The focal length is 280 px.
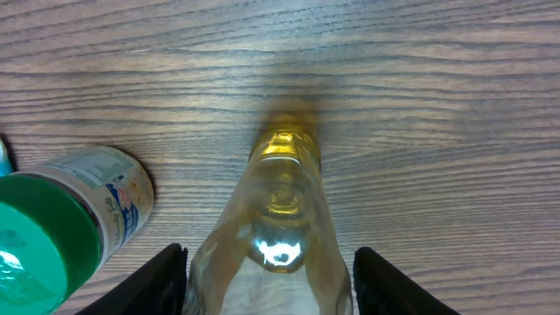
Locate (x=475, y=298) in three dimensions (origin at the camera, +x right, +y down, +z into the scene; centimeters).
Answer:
(14.9, 10.7, 21.1)

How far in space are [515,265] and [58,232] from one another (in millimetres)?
280

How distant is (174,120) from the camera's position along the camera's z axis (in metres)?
0.19

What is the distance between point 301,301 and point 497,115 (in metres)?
0.17

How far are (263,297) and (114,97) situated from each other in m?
0.17

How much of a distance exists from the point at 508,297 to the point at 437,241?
0.242ft

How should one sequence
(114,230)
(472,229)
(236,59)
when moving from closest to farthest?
(114,230)
(236,59)
(472,229)

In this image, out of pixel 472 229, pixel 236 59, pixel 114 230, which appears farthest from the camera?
pixel 472 229

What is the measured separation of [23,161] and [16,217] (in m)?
0.11

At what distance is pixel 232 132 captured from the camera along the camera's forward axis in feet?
0.61

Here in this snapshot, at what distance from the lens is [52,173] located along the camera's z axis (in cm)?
14.0

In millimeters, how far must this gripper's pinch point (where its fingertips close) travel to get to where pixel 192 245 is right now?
138

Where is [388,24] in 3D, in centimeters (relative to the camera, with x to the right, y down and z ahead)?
(6.4, -7.5, 16.2)

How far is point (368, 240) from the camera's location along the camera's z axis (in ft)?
0.66

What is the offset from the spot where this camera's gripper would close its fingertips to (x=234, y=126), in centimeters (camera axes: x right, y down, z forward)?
(-2.7, -5.4, 8.9)

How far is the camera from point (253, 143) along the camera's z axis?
0.19m

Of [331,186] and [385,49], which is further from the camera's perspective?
[331,186]

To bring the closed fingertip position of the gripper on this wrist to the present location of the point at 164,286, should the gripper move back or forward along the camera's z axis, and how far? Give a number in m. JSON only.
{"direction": "back", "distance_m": 0.019}

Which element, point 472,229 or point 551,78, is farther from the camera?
point 472,229

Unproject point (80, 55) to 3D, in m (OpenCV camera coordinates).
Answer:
(-0.125, -0.064, 0.177)

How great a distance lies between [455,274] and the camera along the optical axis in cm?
20.6

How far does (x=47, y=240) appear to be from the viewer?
0.389 feet

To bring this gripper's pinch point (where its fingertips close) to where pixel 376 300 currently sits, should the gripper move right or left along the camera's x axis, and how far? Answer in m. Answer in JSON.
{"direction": "right", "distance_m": 0.027}

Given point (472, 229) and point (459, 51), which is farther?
point (472, 229)

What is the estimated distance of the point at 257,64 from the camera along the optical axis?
0.17 m

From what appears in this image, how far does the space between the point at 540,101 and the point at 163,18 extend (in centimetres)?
23.1

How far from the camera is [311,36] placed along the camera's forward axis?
0.545ft
